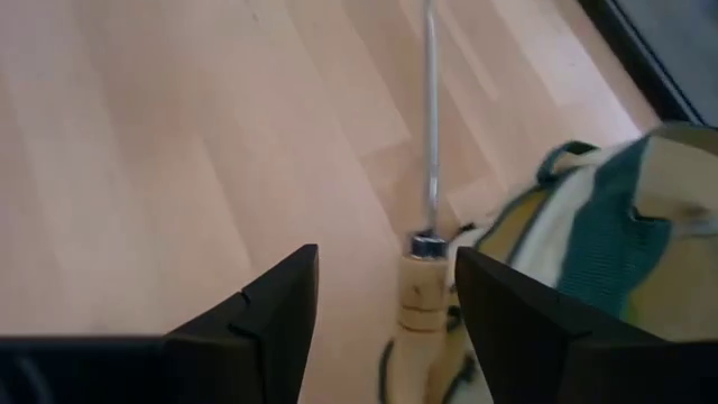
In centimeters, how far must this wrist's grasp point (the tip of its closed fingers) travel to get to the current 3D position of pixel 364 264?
12.6

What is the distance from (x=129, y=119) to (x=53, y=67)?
0.192 ft

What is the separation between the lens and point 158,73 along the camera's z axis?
0.798 feet

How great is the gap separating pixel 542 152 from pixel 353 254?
0.589ft

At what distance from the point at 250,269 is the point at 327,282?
47 millimetres

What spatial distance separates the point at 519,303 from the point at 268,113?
21.9 cm

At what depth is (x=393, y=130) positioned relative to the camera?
0.883 feet

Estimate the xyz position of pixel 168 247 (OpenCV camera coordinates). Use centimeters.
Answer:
(-11.0, 2.7, 21.1)

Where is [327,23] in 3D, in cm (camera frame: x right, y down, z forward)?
(-2.3, -14.1, 28.7)

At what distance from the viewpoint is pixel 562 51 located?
33.6 cm

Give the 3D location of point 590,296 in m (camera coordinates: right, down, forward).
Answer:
(0.097, 0.040, 0.150)

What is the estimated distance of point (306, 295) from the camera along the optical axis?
0.291 feet

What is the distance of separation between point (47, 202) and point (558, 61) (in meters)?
0.403

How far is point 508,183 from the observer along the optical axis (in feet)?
0.910

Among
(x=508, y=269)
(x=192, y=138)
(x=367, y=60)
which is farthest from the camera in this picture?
(x=367, y=60)

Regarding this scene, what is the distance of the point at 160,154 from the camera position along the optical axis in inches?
8.95

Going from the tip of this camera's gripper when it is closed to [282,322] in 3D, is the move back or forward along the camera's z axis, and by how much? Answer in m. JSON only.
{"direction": "back", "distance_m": 0.039}

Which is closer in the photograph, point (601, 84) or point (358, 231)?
point (358, 231)

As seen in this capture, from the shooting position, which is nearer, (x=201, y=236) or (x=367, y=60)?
(x=201, y=236)

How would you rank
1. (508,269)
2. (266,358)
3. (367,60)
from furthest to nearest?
(367,60) > (508,269) > (266,358)

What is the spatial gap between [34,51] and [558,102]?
0.391 metres

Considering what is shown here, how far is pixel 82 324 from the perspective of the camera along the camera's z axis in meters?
0.190

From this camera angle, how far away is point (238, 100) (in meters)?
0.250

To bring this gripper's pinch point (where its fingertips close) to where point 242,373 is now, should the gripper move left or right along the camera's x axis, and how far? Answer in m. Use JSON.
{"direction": "left", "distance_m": 0.027}

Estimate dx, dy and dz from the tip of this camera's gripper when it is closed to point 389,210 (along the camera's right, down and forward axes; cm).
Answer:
(1.2, -1.2, 14.0)

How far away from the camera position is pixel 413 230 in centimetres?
24.8

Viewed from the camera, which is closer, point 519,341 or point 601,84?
point 519,341
